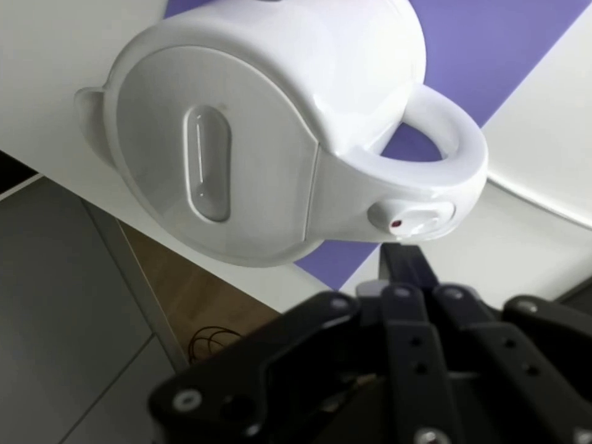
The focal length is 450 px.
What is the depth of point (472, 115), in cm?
33.4
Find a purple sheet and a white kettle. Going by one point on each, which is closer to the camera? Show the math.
Purple sheet: at (489, 36), depth ≈ 30.1 cm
White kettle: at (259, 94), depth ≈ 17.8 cm
Comparison: 17.8 < 30.1
Closer to the camera: white kettle
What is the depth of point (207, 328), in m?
2.003
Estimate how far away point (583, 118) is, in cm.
31.1
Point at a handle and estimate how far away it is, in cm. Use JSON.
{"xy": [435, 116], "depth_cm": 27.6}
